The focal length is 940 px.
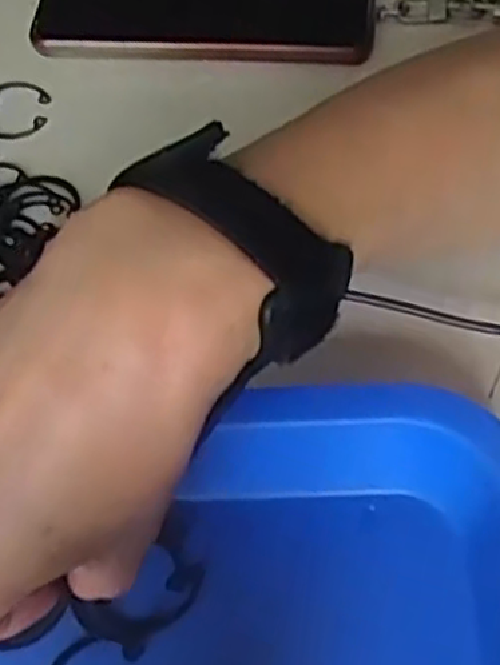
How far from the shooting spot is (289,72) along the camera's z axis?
434mm

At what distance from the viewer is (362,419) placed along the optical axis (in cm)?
30.0

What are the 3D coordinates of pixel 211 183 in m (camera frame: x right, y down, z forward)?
(-0.010, -0.038, 0.235)

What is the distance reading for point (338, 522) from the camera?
0.315 metres

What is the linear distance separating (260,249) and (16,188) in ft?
0.671

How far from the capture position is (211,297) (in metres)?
0.217

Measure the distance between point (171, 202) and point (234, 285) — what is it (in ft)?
0.093

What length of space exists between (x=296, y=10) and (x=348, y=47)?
4.2 cm

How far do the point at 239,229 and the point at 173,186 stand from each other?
2.1 cm

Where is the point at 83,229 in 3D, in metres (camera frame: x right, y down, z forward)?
(-0.040, -0.025, 0.226)

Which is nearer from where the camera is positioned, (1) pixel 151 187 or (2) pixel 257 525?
(1) pixel 151 187

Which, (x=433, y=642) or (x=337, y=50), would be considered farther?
(x=337, y=50)

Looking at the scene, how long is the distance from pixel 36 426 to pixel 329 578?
13.3 centimetres

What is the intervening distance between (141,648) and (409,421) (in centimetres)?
10.9

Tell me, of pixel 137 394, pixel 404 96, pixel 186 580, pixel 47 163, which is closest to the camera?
pixel 137 394

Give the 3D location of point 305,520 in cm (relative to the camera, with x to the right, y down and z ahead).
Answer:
(1.9, 6.2, 31.6)

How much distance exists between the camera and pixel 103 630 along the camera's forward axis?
29.8 cm

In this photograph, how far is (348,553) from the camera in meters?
0.312

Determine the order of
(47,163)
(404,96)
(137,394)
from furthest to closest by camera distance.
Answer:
1. (47,163)
2. (404,96)
3. (137,394)

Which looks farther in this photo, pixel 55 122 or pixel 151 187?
pixel 55 122

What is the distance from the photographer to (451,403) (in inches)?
11.72

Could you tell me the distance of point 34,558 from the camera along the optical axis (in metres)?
0.224

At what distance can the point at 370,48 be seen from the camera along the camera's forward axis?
434 mm
